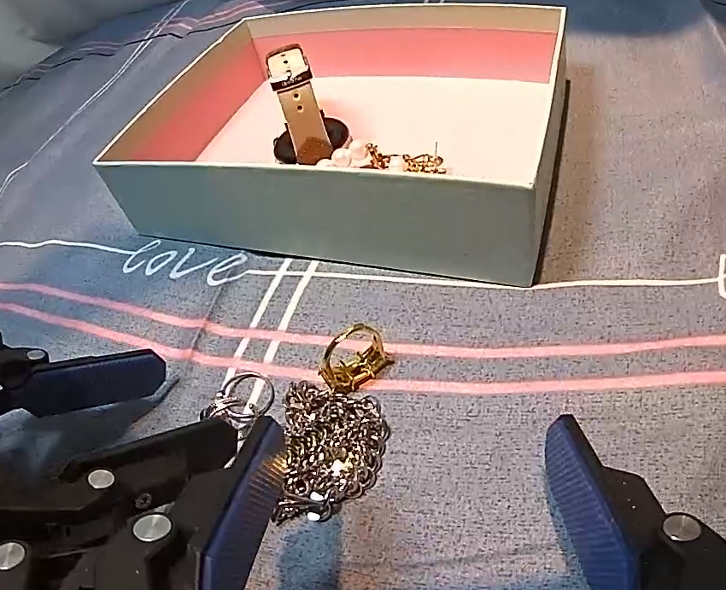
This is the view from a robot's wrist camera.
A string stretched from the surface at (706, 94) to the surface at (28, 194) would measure 43.6 cm.
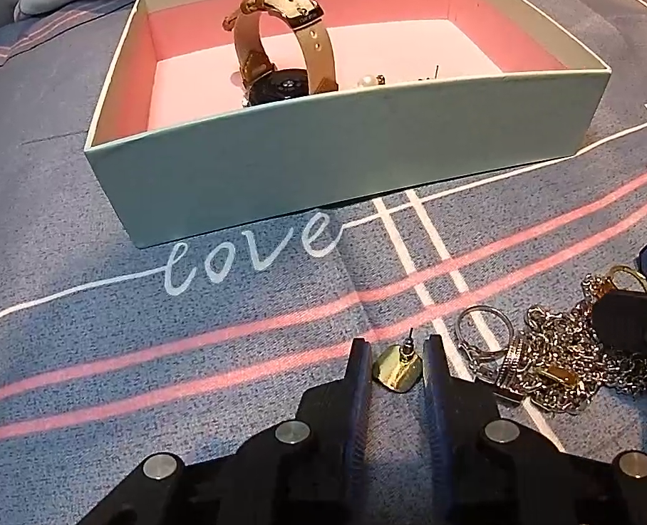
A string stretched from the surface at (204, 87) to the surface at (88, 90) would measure 8.1 cm.
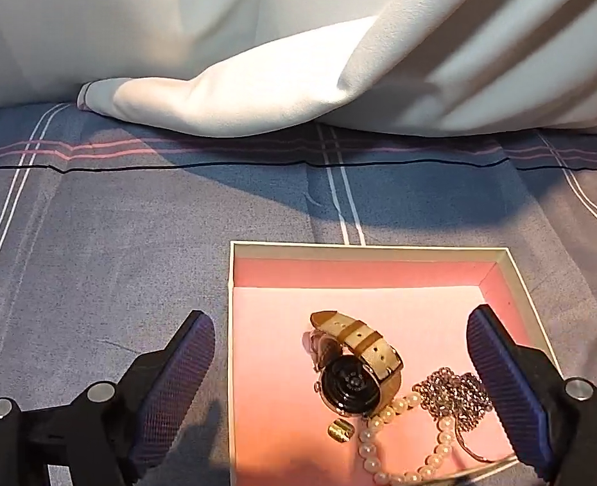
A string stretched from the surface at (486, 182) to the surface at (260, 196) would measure 22.9 cm.
